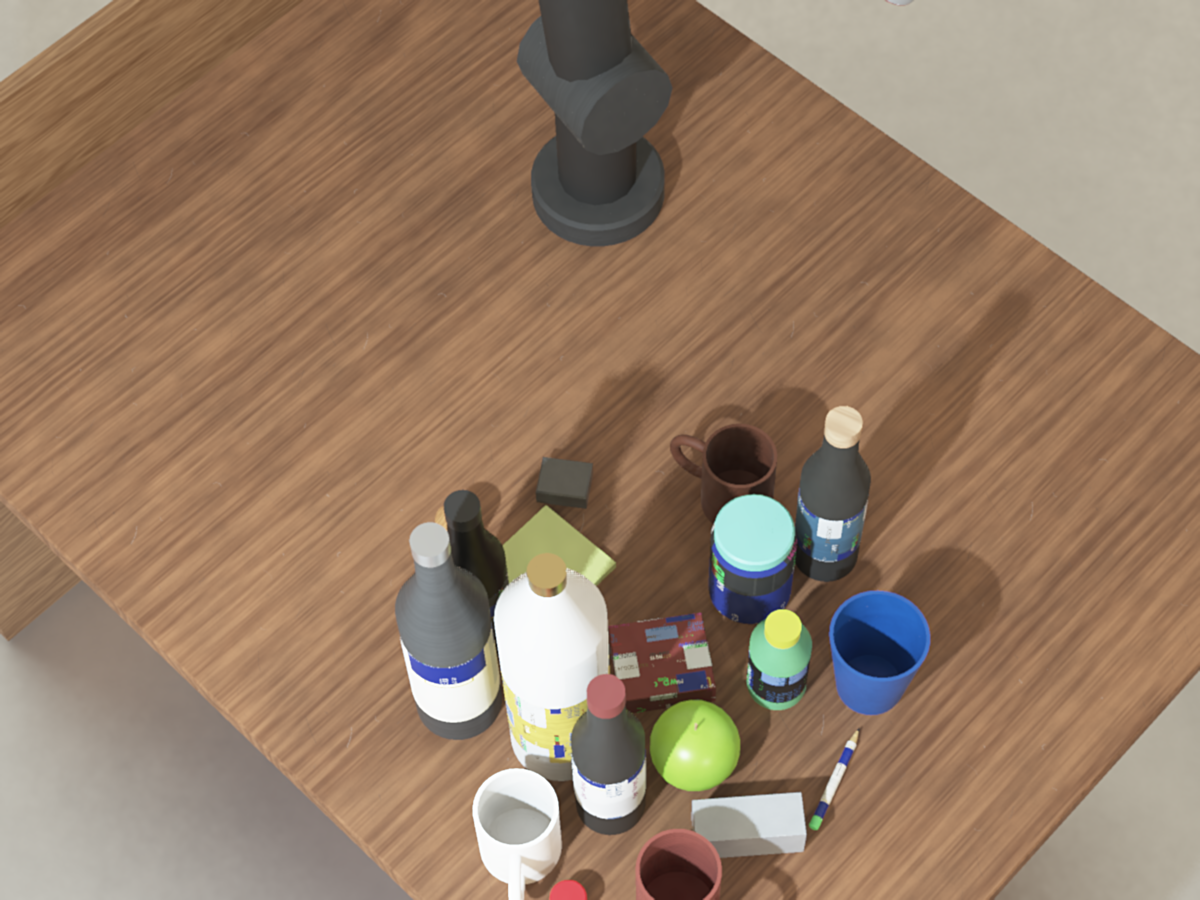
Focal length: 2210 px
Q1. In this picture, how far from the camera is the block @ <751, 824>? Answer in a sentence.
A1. The camera sees the block @ <751, 824> at a depth of 1.83 m.

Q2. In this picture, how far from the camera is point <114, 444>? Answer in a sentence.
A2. The camera sees point <114, 444> at a depth of 2.08 m.

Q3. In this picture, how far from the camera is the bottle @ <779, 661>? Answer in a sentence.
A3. The camera sees the bottle @ <779, 661> at a depth of 1.86 m.

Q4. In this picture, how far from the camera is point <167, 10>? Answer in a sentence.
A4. The camera sees point <167, 10> at a depth of 2.20 m.

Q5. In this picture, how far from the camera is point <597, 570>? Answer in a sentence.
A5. The camera sees point <597, 570> at a depth of 1.99 m.

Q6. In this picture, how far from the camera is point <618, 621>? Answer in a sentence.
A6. The camera sees point <618, 621> at a depth of 1.98 m.

